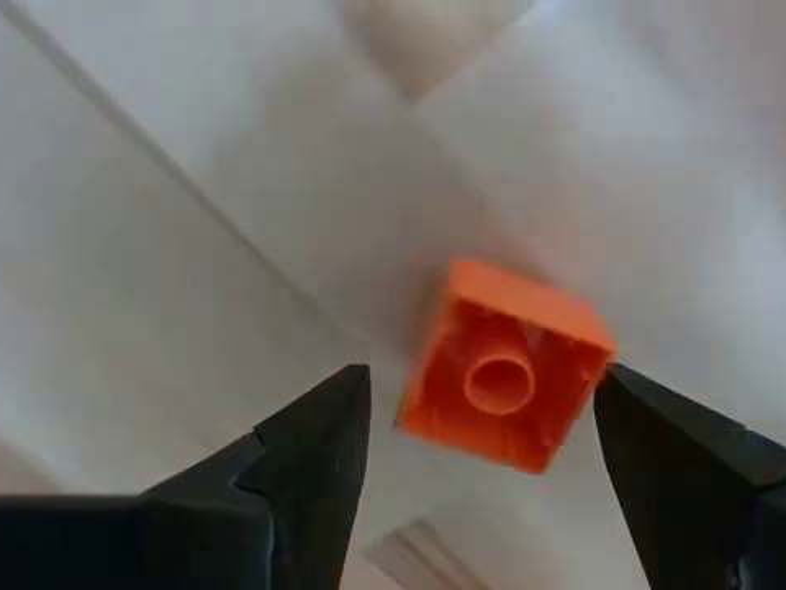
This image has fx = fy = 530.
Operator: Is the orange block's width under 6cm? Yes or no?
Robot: yes
